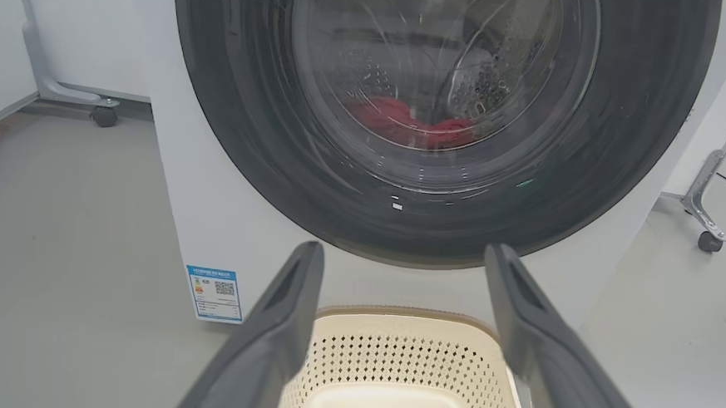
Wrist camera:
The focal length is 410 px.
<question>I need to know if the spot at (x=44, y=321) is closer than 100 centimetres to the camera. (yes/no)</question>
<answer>Yes</answer>
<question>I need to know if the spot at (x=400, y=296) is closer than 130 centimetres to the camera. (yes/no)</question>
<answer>Yes</answer>
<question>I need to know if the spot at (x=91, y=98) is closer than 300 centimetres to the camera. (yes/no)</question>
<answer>Yes</answer>
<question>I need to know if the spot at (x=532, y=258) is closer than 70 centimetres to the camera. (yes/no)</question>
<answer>Yes</answer>
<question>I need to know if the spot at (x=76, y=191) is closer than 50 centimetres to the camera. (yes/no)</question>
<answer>No</answer>
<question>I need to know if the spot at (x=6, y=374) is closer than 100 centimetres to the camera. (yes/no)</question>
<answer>Yes</answer>
